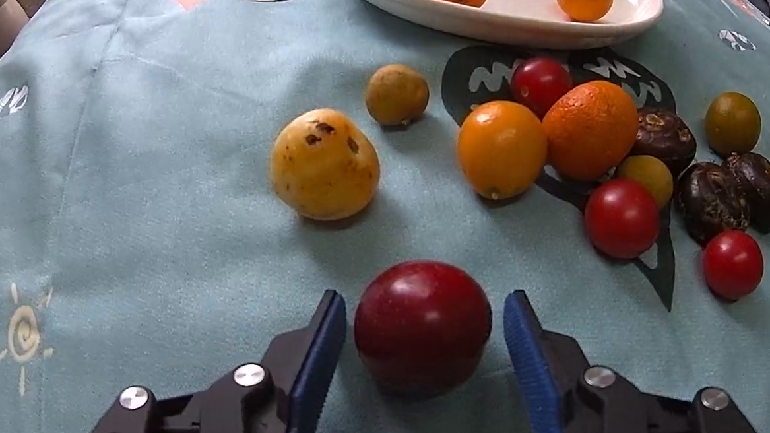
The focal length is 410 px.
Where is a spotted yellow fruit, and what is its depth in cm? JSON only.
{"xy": [322, 162], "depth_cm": 12.7}
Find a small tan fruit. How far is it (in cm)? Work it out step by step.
Location: (398, 93)
Edges: (365, 95), (429, 95)
Apparent size = 429 - 365 = 64 px
Real size ~ 2.8 cm
Distance from the camera = focal length * real size / apparent size = 410 * 2.8 / 64 = 17.9 cm
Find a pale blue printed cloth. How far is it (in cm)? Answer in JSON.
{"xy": [105, 239], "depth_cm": 12.8}
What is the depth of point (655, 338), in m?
0.127
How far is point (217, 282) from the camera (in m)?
0.126
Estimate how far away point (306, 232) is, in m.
0.142
